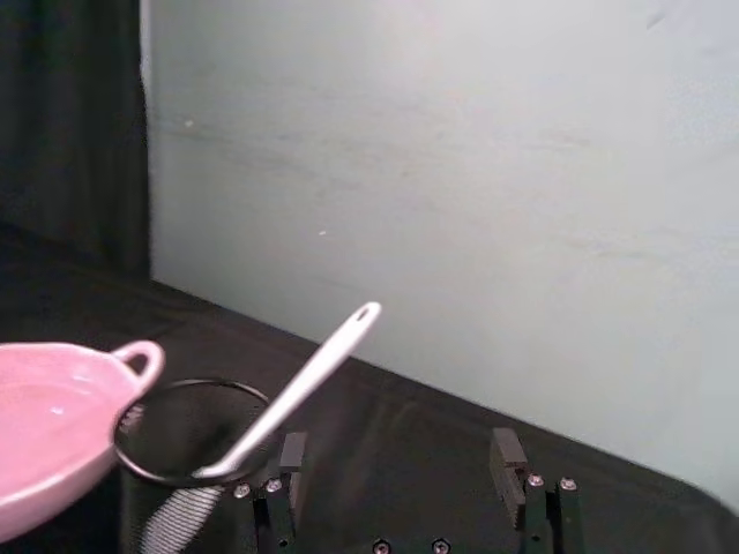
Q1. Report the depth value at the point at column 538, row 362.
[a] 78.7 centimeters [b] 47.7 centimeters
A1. [a] 78.7 centimeters

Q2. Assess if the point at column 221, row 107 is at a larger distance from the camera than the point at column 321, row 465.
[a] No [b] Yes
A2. [b] Yes

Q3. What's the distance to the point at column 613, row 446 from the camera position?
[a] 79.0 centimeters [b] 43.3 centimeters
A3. [a] 79.0 centimeters

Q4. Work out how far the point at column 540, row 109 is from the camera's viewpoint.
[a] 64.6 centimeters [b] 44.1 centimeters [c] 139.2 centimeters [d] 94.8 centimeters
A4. [a] 64.6 centimeters

